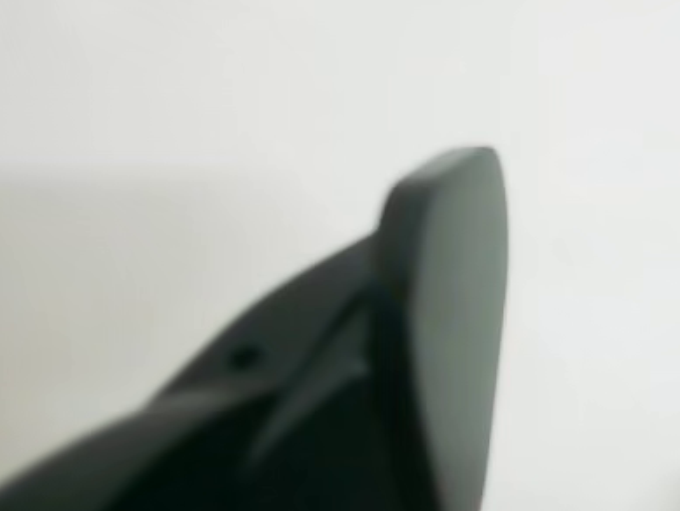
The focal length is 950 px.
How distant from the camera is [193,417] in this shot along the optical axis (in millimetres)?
80

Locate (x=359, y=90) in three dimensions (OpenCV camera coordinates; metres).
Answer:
(0.005, -0.035, 0.214)

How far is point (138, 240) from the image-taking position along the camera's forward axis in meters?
0.24

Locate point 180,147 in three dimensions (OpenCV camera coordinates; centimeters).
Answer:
(-3.2, -2.3, 23.2)

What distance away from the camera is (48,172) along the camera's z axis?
0.807 ft

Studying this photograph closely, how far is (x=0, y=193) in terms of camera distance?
0.823ft

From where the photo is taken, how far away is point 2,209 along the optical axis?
25.1 centimetres

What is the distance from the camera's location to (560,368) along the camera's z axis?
0.20 m

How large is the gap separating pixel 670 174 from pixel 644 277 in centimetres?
2.2

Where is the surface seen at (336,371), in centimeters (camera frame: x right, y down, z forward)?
(0.0, 1.0, 8.8)

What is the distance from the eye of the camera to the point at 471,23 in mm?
204

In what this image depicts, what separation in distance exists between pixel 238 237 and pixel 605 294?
0.269 feet

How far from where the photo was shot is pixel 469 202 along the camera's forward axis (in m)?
0.11

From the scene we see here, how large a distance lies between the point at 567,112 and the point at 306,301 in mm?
115

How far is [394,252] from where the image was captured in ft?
0.31

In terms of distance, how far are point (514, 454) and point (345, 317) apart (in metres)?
0.12
